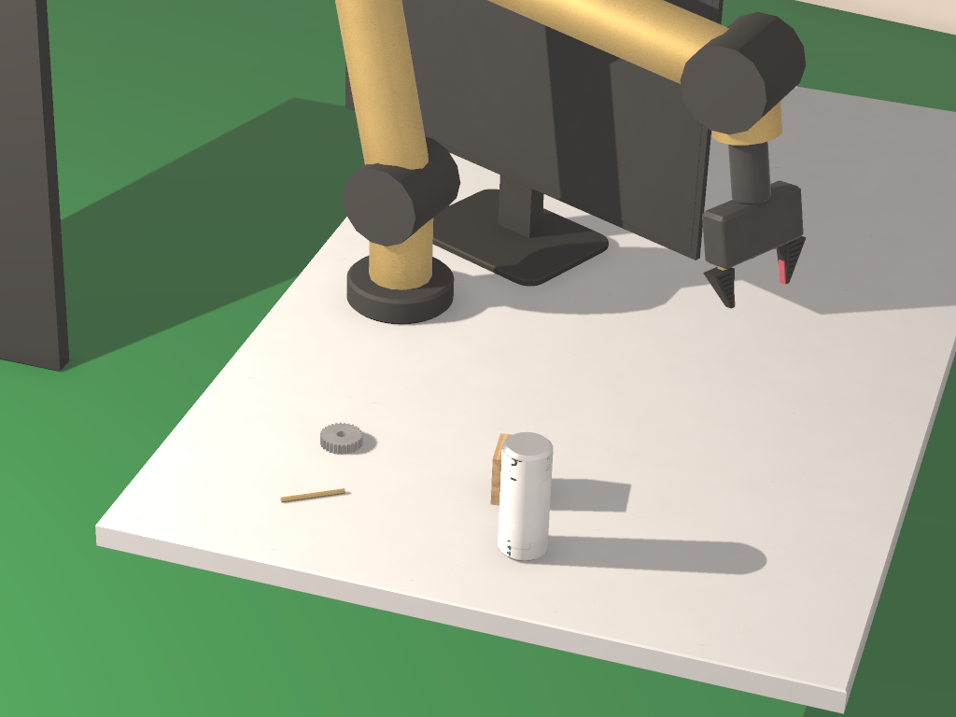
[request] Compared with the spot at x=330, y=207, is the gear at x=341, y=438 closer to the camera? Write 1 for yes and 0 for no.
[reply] 1
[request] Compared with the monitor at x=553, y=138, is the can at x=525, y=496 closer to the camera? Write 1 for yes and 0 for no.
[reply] 1
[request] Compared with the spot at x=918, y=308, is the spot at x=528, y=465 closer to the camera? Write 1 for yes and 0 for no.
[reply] 1
